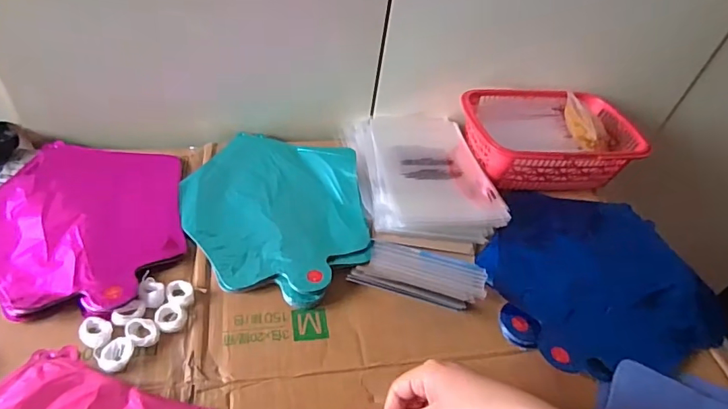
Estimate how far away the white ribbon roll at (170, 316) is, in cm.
44.4
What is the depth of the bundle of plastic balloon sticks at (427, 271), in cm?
48.7
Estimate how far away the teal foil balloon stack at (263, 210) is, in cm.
54.9
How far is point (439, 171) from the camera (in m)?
0.580
